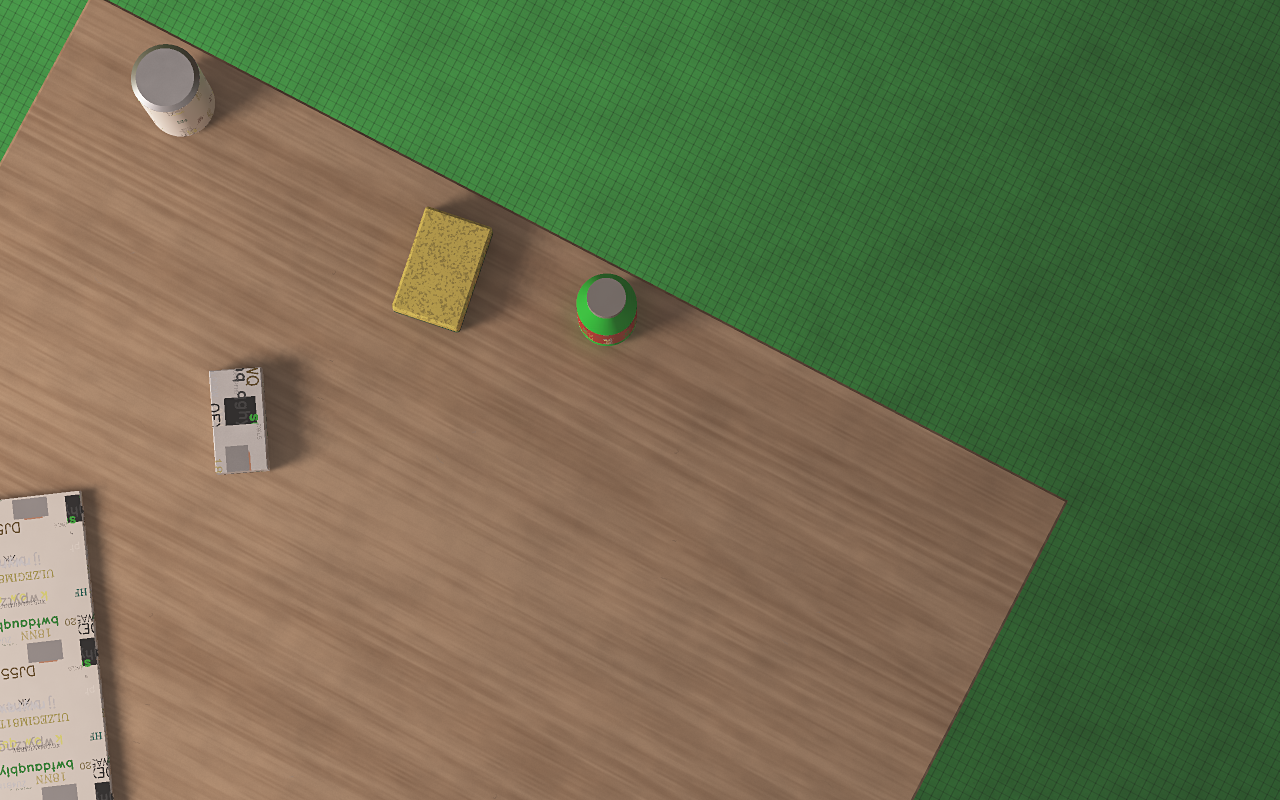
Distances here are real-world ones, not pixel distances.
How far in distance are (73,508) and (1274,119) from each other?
136.4 centimetres

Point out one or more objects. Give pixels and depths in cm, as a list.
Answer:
- can (173, 90): 342.1 cm
- box (239, 420): 351.2 cm

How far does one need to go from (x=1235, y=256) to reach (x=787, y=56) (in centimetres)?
47.2

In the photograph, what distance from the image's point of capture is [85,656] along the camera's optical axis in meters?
3.507

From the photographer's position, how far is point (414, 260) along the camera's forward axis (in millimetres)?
3520

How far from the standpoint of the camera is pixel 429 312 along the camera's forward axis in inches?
138.42

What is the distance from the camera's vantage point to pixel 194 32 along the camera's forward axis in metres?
4.306

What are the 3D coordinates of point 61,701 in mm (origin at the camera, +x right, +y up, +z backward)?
(-455, -237, -3503)

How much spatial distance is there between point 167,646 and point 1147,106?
4.133 ft

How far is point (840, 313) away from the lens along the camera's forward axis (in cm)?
428.2

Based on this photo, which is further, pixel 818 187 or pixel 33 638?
pixel 818 187

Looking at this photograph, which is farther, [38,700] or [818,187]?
[818,187]

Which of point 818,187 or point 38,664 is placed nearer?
point 38,664

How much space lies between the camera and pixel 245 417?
11.524ft

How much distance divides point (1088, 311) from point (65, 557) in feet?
3.904

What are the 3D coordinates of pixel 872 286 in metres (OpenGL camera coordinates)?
(0.223, 0.109, -4.284)

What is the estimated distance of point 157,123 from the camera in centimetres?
351.2

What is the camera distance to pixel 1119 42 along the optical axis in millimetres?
4306
